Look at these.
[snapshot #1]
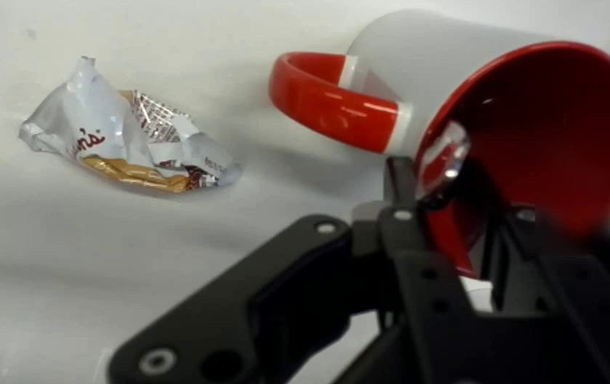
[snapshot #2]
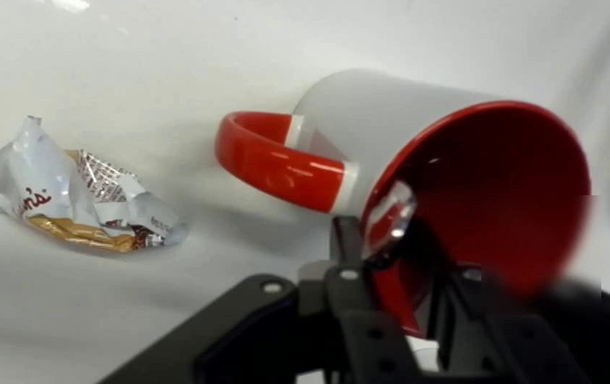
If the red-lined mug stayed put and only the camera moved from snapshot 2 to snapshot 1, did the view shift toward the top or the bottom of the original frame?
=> the bottom
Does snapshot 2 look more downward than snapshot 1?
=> no
